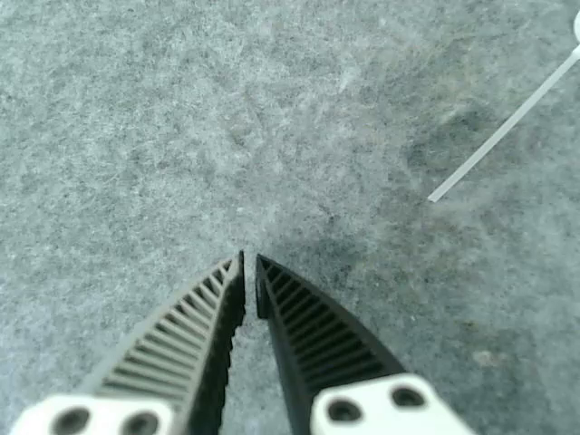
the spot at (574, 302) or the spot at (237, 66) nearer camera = spot at (574, 302)
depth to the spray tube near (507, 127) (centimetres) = 15.0
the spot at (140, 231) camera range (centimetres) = 14.9
